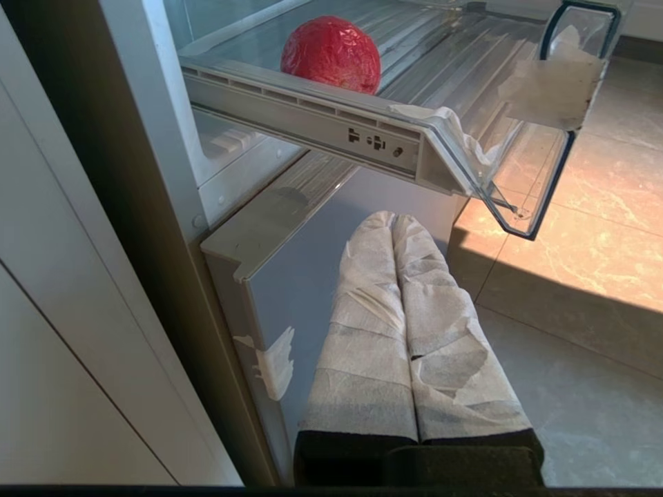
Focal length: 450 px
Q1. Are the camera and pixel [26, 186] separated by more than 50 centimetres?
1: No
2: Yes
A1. 1: No

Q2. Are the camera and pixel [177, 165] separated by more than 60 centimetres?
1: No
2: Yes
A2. 1: No

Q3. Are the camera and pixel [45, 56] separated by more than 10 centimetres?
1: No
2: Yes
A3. 2: Yes

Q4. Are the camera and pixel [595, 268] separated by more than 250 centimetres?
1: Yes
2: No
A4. 2: No

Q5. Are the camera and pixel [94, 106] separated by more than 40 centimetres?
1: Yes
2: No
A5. 2: No

